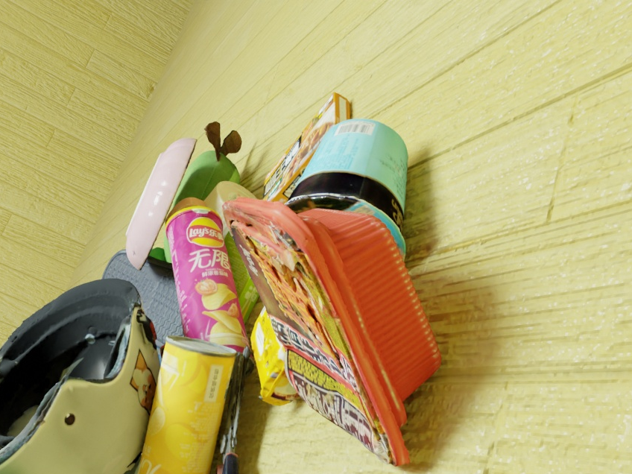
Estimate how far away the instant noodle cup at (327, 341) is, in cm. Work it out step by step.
Edge pixels: (287, 206), (393, 465)
Real size across the line of sight ≈ 19.5 cm
Size in pixels = √((393 - 287)² + (465 - 206)²) = 280 px
Focal length ≈ 680 px
Depth = focal length × real size / size in pixels = 680 × 19.5 / 280 = 47.4 cm
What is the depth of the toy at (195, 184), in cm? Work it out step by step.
Edge pixels: (228, 133), (168, 263)
Real size across the line of sight ≈ 22.0 cm
Size in pixels = √((228 - 168)² + (263 - 133)²) = 143 px
Depth = focal length × real size / size in pixels = 680 × 22.0 / 143 = 104.6 cm
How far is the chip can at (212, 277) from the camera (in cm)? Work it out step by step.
Edge pixels: (203, 202), (242, 379)
Real size across the line of sight ≈ 20.5 cm
Size in pixels = √((242 - 203)² + (379 - 202)²) = 181 px
Depth = focal length × real size / size in pixels = 680 × 20.5 / 181 = 77.0 cm
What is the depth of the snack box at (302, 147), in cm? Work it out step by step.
Edge pixels: (346, 97), (265, 200)
Real size across the line of sight ≈ 15.8 cm
Size in pixels = √((346 - 265)² + (200 - 97)²) = 131 px
Depth = focal length × real size / size in pixels = 680 × 15.8 / 131 = 82.0 cm
